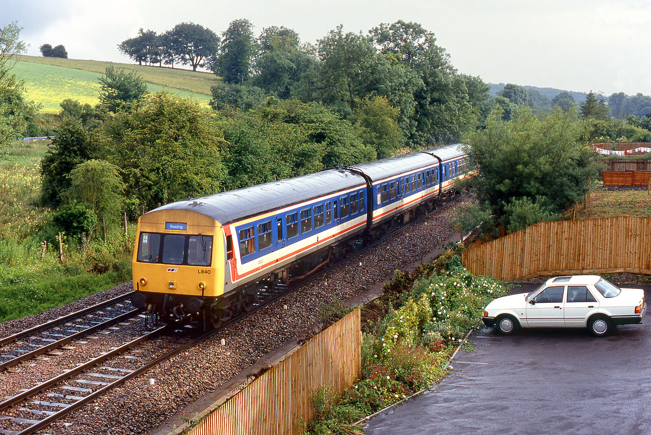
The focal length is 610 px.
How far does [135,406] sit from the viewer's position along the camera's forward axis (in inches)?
428

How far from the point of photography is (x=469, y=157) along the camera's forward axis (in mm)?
24812

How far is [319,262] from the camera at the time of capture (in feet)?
73.7

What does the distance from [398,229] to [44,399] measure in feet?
70.3

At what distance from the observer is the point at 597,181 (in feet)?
86.2

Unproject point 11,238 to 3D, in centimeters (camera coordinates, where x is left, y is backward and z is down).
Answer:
(1166, -2269, 78)

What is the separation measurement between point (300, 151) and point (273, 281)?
69.8 ft

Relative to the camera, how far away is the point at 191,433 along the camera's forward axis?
7277mm

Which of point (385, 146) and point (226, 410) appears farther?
point (385, 146)

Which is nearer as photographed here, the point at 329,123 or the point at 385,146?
the point at 329,123

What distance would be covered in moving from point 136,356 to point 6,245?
11295 millimetres

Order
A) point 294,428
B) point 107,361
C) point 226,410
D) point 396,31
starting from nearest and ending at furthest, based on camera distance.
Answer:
point 226,410 < point 294,428 < point 107,361 < point 396,31

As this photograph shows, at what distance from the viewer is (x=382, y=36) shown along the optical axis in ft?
230

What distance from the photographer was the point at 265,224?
672 inches

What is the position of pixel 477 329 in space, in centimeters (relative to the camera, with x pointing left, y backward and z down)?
(-380, -1523, 279)

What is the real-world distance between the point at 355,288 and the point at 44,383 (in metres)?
10.6

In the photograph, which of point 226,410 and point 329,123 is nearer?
point 226,410

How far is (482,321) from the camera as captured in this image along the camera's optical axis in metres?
15.5

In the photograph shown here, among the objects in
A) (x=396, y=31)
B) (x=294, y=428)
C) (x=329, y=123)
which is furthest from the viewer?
(x=396, y=31)

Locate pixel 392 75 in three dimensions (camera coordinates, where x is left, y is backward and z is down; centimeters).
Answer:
(-644, -5872, -1362)

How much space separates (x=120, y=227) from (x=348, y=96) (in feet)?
117

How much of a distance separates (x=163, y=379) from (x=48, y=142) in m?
41.1

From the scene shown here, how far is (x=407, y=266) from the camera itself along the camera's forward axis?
23266 mm
